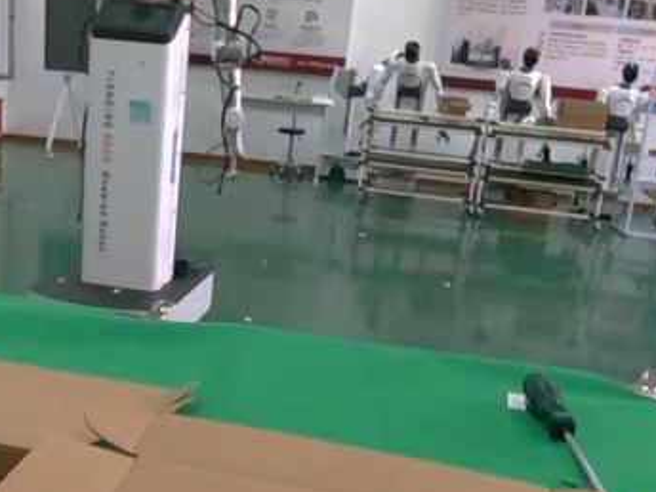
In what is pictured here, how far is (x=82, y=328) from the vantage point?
769 mm

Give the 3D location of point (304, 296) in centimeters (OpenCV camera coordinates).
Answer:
(-12.2, 25.1, 366.6)

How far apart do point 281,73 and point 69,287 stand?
4417 mm

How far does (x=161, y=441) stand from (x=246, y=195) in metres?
5.38

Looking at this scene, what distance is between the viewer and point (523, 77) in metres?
6.01

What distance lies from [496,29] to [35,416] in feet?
21.02

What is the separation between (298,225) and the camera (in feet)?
16.58

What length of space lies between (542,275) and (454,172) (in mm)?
1802

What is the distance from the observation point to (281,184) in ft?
20.79

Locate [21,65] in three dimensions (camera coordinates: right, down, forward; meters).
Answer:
(-2.800, -1.649, 6.734)

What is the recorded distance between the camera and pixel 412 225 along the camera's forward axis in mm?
5424

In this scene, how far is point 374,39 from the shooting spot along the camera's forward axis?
21.339 ft

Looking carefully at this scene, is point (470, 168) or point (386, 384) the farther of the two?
point (470, 168)

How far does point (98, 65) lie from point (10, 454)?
2.16 m

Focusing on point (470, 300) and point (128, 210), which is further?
point (470, 300)

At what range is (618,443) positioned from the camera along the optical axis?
2.151 feet

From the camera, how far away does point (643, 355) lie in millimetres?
3404

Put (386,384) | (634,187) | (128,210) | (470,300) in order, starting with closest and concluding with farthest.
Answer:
(386,384) < (128,210) < (470,300) < (634,187)

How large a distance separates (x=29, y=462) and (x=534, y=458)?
403 mm

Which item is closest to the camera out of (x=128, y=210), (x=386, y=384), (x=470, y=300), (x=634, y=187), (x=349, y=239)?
(x=386, y=384)

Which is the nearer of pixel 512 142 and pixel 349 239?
pixel 349 239

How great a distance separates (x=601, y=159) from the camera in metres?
6.13

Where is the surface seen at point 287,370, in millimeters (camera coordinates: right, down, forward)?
(-41, 123, 727)
